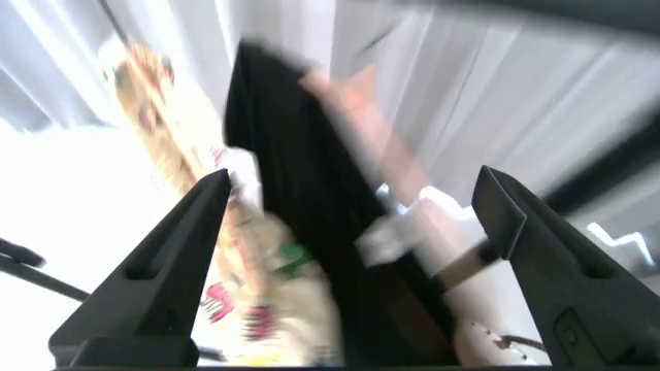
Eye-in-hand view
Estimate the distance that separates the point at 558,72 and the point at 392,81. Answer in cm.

37.1 cm

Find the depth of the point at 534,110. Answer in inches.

33.0 in

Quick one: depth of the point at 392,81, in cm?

87.1 cm

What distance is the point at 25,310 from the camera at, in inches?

40.3 in

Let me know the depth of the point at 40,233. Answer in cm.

114.5 cm

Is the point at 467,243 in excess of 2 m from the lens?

nope

